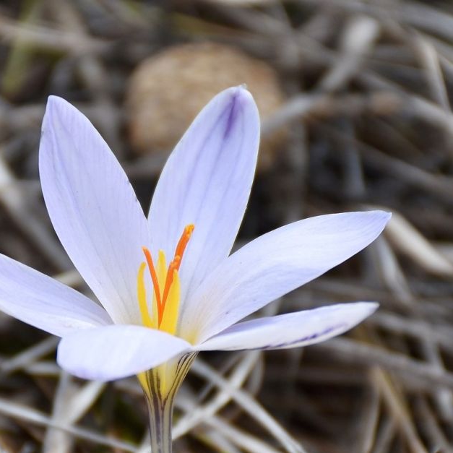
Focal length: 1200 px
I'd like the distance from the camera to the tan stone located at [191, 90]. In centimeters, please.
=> 22.1 centimeters
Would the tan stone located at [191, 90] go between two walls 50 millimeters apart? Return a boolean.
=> True
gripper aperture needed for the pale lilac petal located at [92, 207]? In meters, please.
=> 0.010 meters
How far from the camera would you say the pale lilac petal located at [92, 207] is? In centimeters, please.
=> 14.6 centimeters
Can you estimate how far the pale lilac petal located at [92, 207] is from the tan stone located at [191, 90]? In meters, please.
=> 0.080 meters
